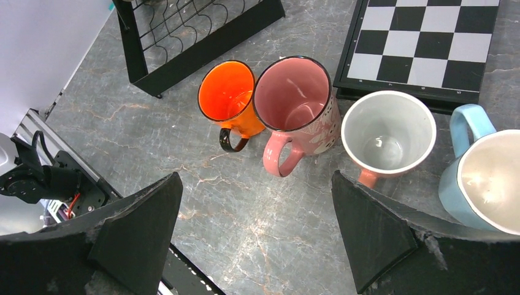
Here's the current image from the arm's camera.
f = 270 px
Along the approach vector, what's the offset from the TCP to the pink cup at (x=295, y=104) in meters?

About 0.203m.

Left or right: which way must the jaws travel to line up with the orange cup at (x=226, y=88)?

I'd say left.

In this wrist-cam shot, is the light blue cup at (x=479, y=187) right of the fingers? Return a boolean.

True

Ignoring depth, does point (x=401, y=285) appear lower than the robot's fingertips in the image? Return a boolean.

True.

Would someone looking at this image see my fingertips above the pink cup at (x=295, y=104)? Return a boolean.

False.

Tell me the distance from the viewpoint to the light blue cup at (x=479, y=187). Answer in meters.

0.289m.

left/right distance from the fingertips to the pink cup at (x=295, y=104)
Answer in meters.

Should be 0.053m right.

